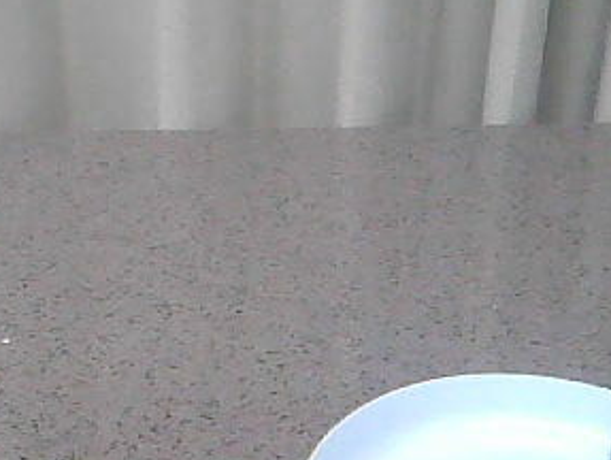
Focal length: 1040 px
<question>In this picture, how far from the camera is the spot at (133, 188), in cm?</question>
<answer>66.5 cm</answer>
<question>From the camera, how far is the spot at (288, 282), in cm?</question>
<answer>56.2 cm</answer>
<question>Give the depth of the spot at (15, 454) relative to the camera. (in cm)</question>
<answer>42.9 cm</answer>
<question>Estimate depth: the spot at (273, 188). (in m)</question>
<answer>0.669 m</answer>
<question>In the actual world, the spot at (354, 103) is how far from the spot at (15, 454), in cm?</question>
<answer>41.0 cm</answer>
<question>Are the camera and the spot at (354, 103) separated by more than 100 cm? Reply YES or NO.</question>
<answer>NO</answer>
